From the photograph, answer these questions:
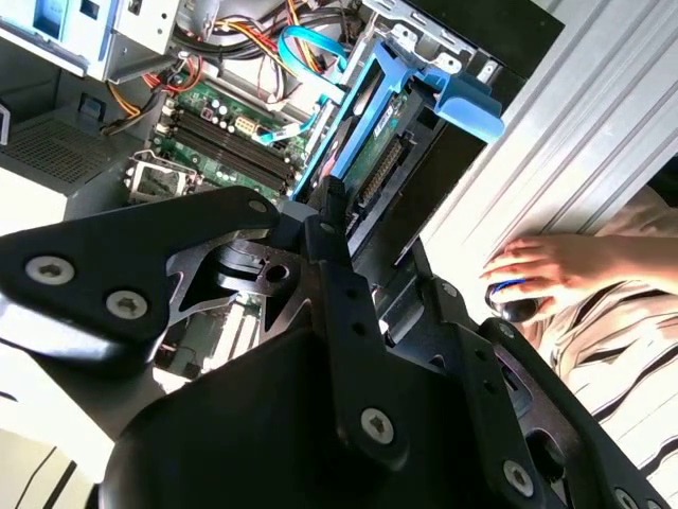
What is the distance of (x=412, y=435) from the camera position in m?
0.074

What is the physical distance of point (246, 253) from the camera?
0.351ft

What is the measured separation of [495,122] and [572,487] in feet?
0.303

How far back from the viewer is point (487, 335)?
0.392 feet

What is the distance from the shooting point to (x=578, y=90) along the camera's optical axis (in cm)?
43.2

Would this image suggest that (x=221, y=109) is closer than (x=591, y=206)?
Yes

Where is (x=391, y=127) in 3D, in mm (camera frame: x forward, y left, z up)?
(143, -18, 43)

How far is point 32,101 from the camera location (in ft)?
1.340

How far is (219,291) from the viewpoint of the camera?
4.33 inches

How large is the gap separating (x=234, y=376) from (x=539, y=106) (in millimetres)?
472

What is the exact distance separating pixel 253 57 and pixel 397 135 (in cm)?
30.4

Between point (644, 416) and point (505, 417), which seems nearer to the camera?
point (505, 417)

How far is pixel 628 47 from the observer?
409 mm

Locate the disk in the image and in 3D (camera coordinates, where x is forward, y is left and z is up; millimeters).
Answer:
(371, 133), at (163, -13, 47)

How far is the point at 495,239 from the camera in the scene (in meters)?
0.525

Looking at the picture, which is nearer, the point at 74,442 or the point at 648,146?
the point at 74,442

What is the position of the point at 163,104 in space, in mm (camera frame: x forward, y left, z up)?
(433, 181, 154)

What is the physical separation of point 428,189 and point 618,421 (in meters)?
0.776
